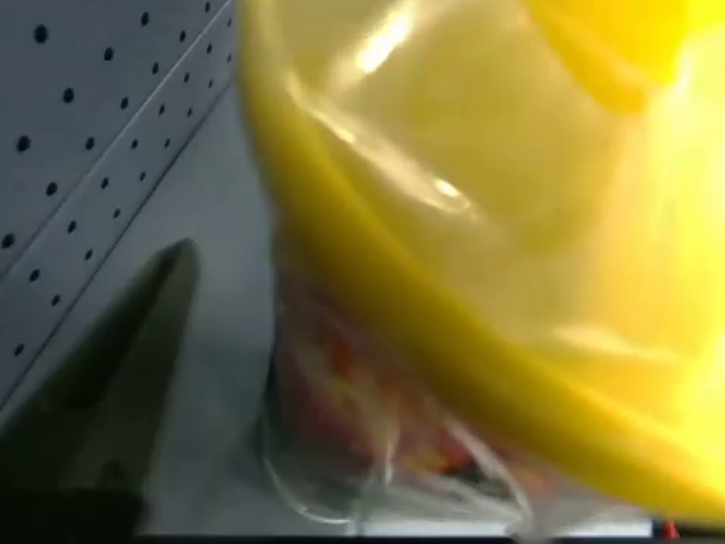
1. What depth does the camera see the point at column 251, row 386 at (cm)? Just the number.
22.7
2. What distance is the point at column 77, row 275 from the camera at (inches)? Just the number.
8.8
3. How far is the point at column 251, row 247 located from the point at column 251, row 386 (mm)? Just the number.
76
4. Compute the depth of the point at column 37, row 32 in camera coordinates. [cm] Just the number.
16.1
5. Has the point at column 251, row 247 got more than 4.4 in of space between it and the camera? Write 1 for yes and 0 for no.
1
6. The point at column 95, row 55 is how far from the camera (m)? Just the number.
0.190
